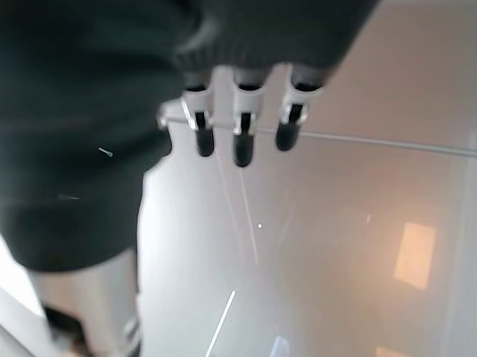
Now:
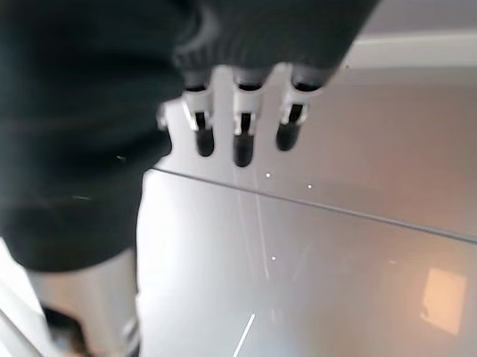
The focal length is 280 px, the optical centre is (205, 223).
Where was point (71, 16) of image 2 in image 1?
on the gripper
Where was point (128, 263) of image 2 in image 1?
on the gripper
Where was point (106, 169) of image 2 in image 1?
on the gripper
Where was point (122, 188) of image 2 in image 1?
on the gripper
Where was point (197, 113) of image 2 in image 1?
on the gripper
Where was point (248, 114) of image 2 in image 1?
on the gripper
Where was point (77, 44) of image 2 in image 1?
on the gripper
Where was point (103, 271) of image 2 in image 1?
on the gripper
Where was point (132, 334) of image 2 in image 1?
on the gripper
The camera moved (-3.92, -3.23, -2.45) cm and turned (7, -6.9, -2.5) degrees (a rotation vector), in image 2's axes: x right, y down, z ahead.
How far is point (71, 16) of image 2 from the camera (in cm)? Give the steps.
Same point in image 1: it moves with the camera, so can't triangulate
Depth by eye ~ 4.6 cm
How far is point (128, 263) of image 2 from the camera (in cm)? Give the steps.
Same point in image 1: it moves with the camera, so can't triangulate
Depth by eye ~ 7.9 cm
